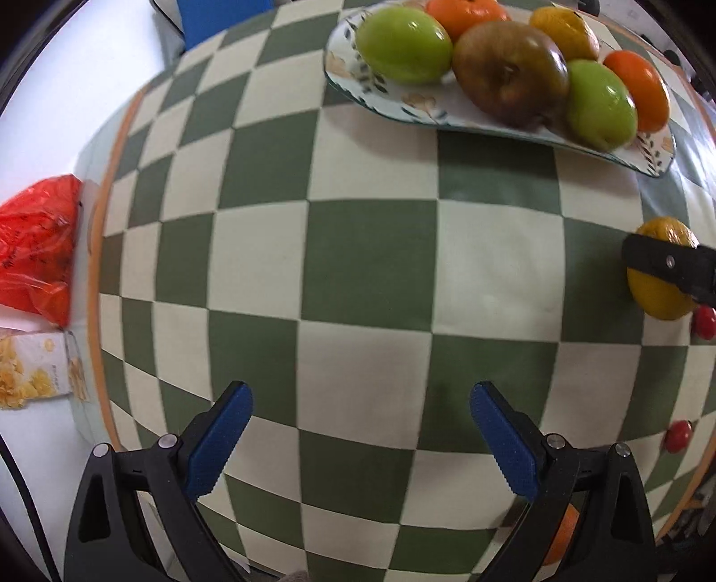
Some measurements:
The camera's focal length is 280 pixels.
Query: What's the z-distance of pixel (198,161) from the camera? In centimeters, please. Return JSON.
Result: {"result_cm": 19.2}
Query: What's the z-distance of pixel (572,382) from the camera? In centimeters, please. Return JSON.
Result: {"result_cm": 12.3}
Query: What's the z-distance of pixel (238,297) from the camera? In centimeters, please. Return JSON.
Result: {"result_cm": 17.7}
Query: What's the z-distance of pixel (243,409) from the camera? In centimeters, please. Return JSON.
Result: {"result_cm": 9.6}
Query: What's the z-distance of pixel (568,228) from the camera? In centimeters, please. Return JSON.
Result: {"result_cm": 12.5}
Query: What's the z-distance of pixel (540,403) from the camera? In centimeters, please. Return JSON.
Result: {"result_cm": 12.8}
